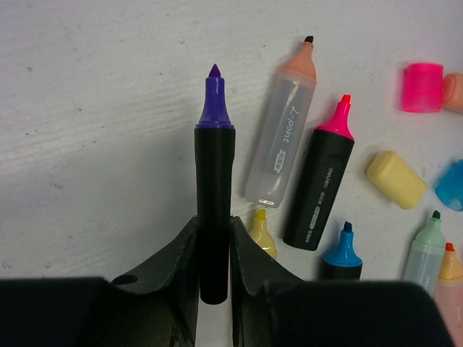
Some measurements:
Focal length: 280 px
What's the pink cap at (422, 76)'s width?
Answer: 0.025 meters
